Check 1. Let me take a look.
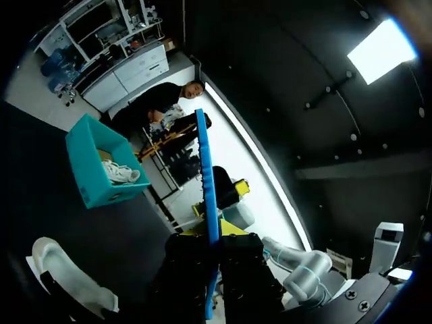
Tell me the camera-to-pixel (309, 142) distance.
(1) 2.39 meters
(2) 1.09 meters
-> 1
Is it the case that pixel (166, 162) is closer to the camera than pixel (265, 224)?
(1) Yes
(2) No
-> 1
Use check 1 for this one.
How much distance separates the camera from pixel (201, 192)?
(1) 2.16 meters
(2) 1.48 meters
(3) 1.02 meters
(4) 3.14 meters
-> 4
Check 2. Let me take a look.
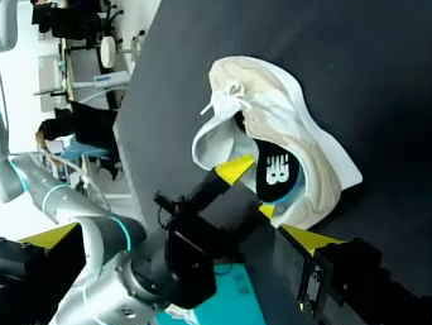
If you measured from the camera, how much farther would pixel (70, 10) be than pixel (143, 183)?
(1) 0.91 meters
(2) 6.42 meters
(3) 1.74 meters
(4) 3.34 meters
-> 3
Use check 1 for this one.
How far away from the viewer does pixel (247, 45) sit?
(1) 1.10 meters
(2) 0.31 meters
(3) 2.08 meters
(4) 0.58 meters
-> 3
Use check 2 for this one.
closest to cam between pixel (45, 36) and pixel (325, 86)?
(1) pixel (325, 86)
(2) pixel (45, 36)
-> 1
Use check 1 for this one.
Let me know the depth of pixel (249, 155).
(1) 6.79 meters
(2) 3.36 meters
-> 2
